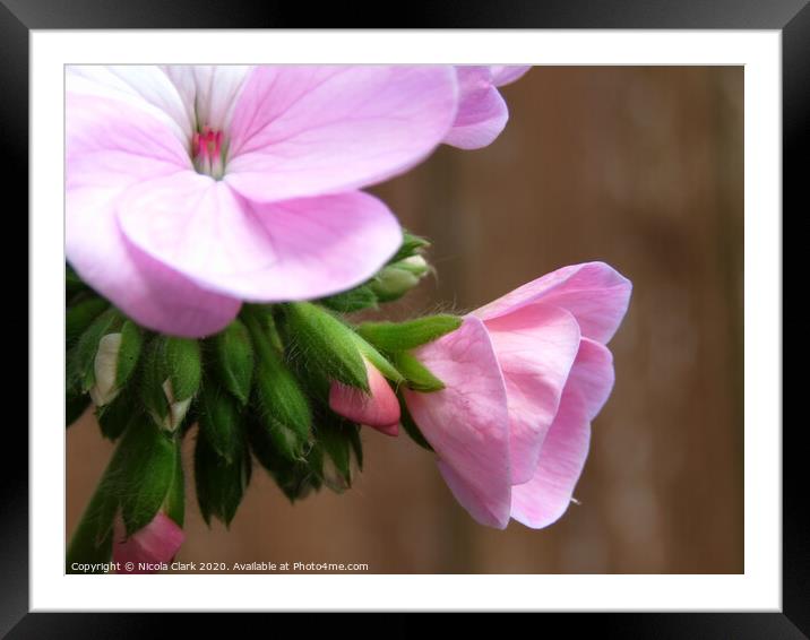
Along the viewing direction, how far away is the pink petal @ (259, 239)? That's 11.8 cm.
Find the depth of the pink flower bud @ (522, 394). I'd estimate 13.4 cm.
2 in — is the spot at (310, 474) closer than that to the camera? No
